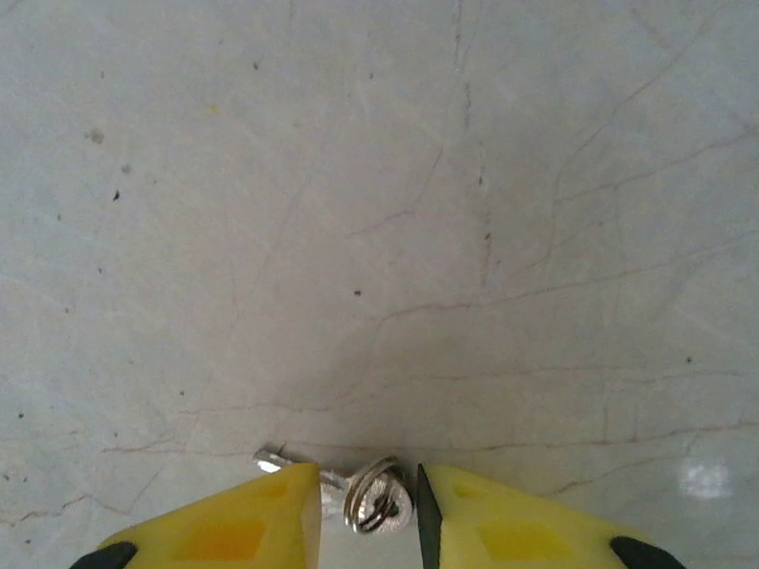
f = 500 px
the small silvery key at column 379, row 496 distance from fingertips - 0.1 in
